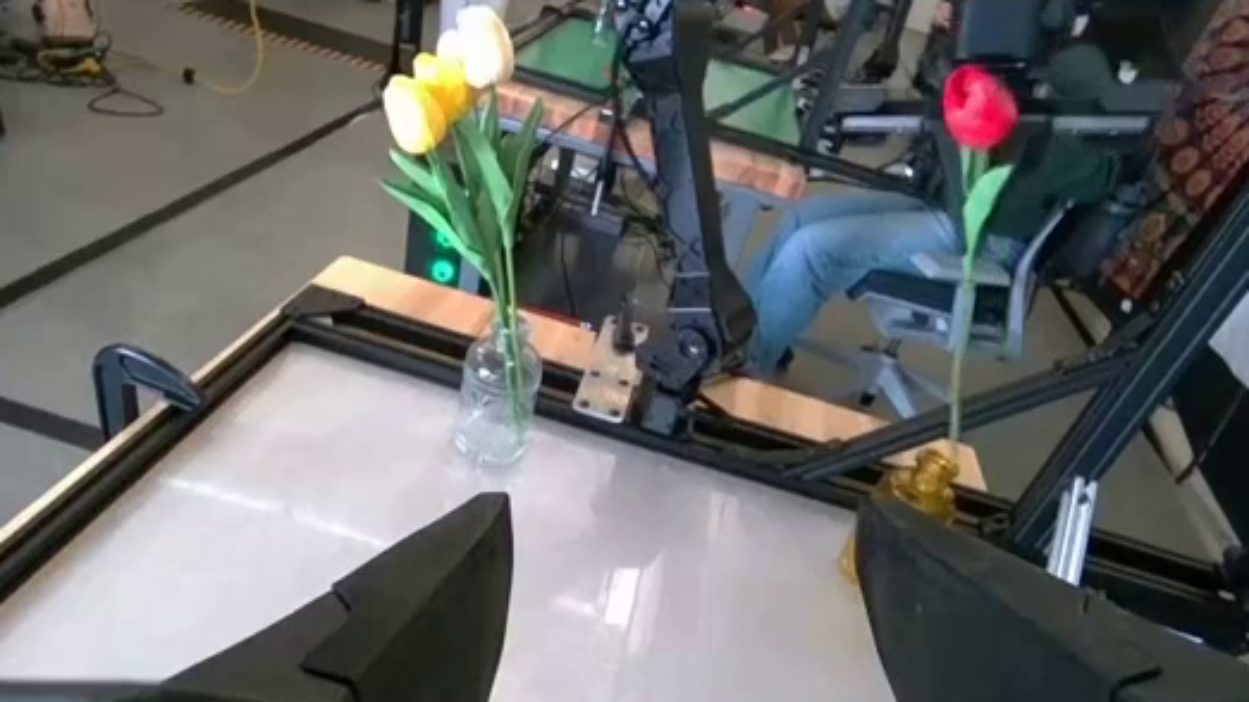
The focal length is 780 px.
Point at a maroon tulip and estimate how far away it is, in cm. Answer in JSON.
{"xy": [977, 96], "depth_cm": 43.8}
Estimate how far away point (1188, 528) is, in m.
2.522
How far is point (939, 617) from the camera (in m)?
0.083
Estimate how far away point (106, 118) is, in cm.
314.0
